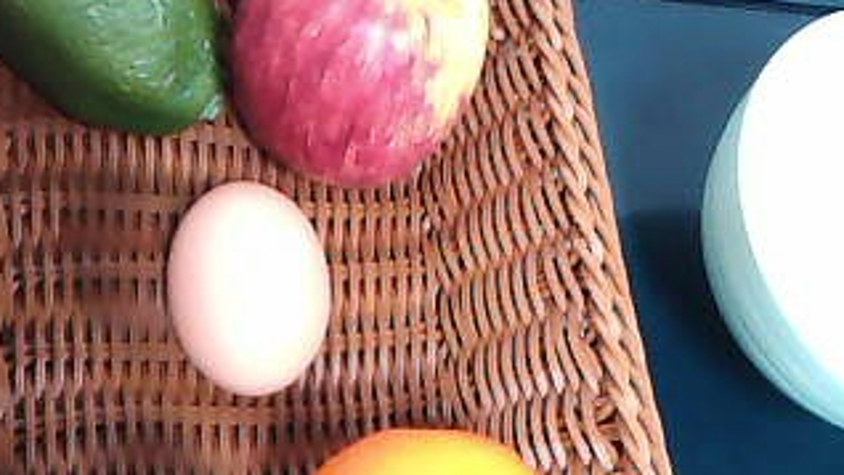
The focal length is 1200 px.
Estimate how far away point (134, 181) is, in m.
0.355
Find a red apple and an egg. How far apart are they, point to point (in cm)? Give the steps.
Red apple: pixel (362, 14), depth ≈ 31.1 cm
Egg: pixel (245, 271), depth ≈ 31.4 cm
Offset across the image ≈ 7.3 cm
Depth offset = 31.4 − 31.1 = 0.3 cm
Distance = √(offset across the image² + depth offset²) = √(7.3² + 0.3²) = 7.3 cm
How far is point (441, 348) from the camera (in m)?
0.371
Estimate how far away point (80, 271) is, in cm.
34.0
